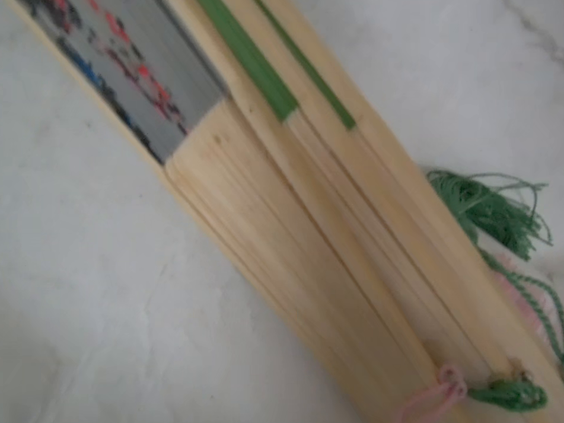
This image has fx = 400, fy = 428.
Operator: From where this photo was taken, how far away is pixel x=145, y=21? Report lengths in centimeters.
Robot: 9.2 centimeters
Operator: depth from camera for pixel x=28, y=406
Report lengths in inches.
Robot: 3.4 inches
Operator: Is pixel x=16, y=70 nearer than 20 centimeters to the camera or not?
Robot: yes
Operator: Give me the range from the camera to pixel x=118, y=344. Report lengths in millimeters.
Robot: 97 millimeters
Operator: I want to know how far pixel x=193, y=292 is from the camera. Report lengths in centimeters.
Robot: 10.9 centimeters
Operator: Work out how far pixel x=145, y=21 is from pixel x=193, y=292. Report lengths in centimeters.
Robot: 6.1 centimeters
